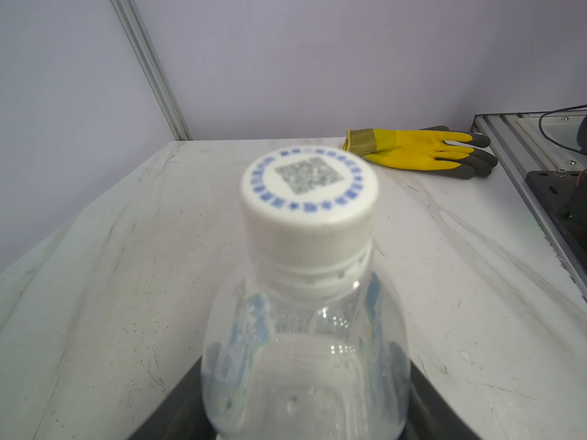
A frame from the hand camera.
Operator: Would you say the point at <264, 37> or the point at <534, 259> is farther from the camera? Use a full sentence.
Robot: Between the point at <534, 259> and the point at <264, 37>, the one that lies farther from the camera is the point at <264, 37>.
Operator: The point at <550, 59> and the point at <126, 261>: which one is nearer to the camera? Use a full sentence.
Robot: Of the point at <550, 59> and the point at <126, 261>, nearest the camera position is the point at <126, 261>.
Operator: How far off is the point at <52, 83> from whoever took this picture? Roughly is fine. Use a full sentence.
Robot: Looking through the camera, the point at <52, 83> is about 447 millimeters away.
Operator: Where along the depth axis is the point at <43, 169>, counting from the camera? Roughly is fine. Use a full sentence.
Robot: Relative to the camera, the point at <43, 169> sits at a depth of 442 millimeters.
